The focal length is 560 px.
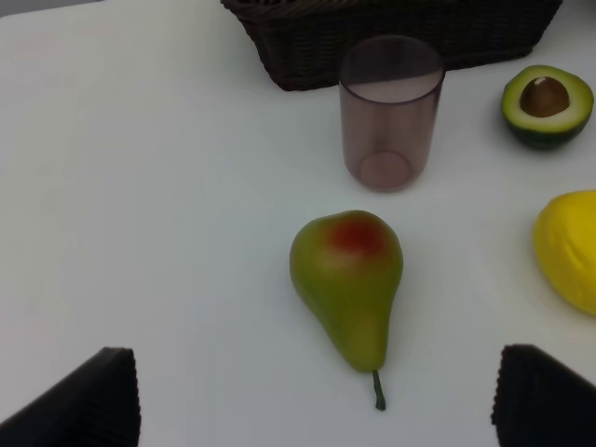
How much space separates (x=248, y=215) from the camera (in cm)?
43.0

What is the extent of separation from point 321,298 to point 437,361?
0.280 ft

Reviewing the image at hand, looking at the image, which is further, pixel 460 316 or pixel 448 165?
pixel 448 165

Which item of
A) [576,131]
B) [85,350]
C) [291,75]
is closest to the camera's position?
[85,350]

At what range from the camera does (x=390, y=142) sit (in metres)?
0.38

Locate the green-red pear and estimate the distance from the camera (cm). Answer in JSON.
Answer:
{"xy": [346, 279], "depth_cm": 33.3}

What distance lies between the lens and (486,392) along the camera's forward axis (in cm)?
34.3

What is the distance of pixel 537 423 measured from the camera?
0.341 ft

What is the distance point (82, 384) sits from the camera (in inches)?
3.96

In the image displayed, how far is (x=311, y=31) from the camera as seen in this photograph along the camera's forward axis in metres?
0.44

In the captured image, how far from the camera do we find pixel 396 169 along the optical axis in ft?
1.34

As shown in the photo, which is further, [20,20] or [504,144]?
[20,20]

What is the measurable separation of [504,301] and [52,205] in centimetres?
33.8

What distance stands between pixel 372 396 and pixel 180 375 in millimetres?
121

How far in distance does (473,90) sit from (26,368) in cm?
41.0

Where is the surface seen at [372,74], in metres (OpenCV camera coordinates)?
(0.047, -0.106, 0.391)

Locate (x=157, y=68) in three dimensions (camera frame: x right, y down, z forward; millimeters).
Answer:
(-136, -148, 530)

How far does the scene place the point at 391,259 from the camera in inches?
13.50
